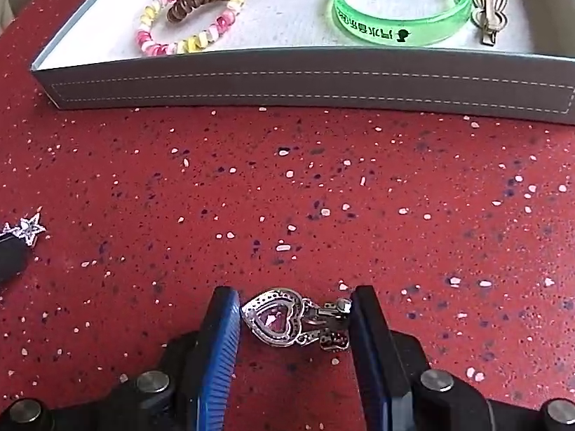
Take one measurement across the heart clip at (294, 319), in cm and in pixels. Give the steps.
Real size ≈ 1.6 cm
Endpoints: (293, 346), (297, 292)
Size in pixels = √((297 − 293)² + (346 − 292)²) = 54 px
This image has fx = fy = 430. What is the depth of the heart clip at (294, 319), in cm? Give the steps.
Depth = focal length × real size ÷ size in pixels = 430 × 1.6 ÷ 54 = 12.7 cm
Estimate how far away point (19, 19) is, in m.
0.380
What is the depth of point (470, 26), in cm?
19.7
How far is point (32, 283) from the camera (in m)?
0.174
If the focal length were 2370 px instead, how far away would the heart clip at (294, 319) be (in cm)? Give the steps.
Depth = focal length × real size ÷ size in pixels = 2370 × 1.6 ÷ 54 = 70.2 cm
